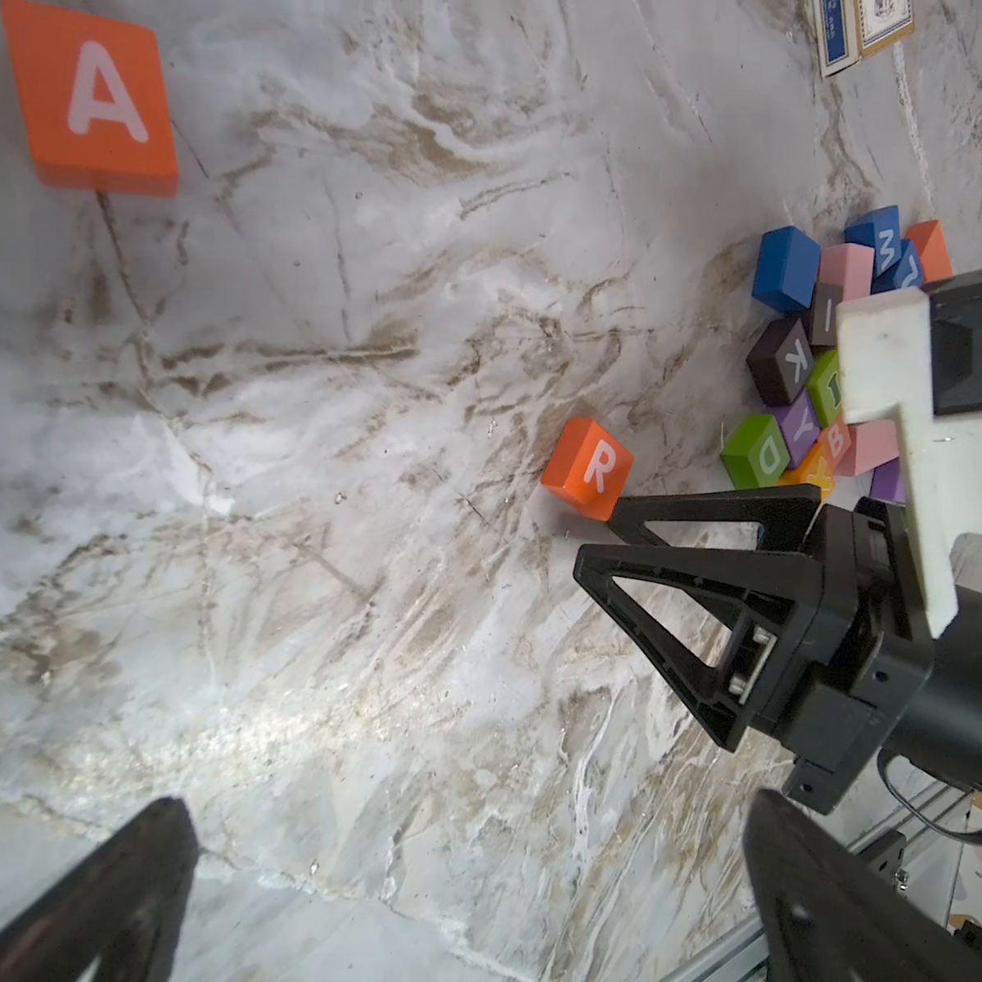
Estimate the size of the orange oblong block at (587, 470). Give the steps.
Physical size ≈ 3.1 cm
Edges: (572, 504), (606, 431)
Size in the image = √((606 − 572)² + (504 − 431)²) = 81 px
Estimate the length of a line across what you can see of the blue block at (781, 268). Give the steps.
Physical size ≈ 3.1 cm
Edges: (758, 264), (816, 275)
Size in the image = √((816 − 758)² + (275 − 264)²) = 59 px
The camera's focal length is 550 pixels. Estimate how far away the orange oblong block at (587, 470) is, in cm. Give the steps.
Distance = focal length × physical size ÷ size in the image = 550 × 3.1 ÷ 81 = 21.0 cm
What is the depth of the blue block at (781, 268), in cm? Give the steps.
Distance = focal length × physical size ÷ size in the image = 550 × 3.1 ÷ 59 = 28.9 cm
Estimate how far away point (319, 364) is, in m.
0.173
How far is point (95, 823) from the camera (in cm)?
15.9
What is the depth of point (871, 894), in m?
0.069
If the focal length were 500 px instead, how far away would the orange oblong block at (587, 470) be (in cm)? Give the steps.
Distance = focal length × physical size ÷ size in the image = 500 × 3.1 ÷ 81 = 19.1 cm
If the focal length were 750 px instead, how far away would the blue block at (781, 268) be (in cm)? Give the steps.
Distance = focal length × physical size ÷ size in the image = 750 × 3.1 ÷ 59 = 39.4 cm
